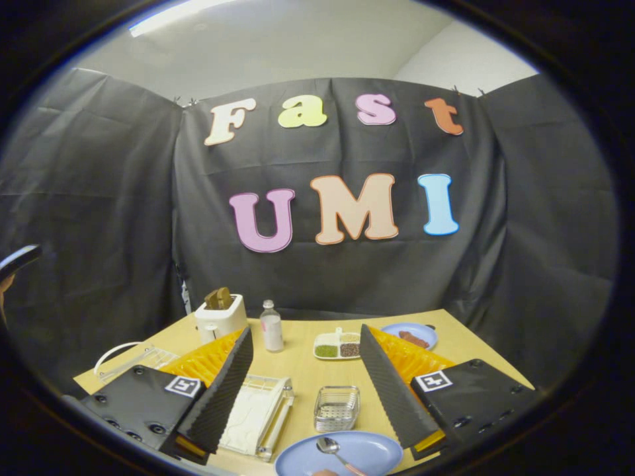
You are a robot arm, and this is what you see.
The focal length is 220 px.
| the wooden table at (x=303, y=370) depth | 48 cm |
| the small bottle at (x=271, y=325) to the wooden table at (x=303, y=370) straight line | 17 cm |
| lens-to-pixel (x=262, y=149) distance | 95 cm |
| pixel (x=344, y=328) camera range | 71 cm |
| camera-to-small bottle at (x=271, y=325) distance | 56 cm |
